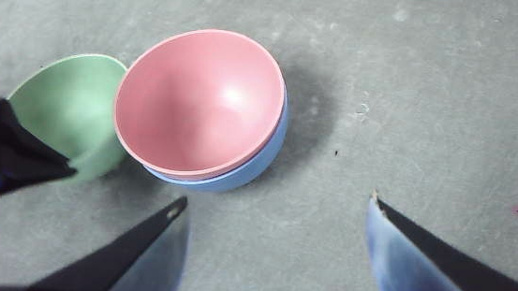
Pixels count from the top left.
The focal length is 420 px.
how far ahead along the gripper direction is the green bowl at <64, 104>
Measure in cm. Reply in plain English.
The green bowl at <64, 104> is 32.8 centimetres ahead.
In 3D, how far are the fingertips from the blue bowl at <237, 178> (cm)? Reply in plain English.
It measures 22.3 centimetres.
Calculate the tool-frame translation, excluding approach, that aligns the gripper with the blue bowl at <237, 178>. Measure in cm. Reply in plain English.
To line the gripper up with the blue bowl at <237, 178> in its own frame, it should move 3.4 centimetres to the left and 9.6 centimetres down.
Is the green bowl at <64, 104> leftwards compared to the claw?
yes
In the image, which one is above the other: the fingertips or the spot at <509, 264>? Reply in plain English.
In the image, the fingertips are above the spot at <509, 264>.
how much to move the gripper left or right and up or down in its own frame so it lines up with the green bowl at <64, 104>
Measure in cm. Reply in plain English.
Go 23.5 centimetres to the left and 7.4 centimetres down.
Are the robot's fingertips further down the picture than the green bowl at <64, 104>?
Yes.
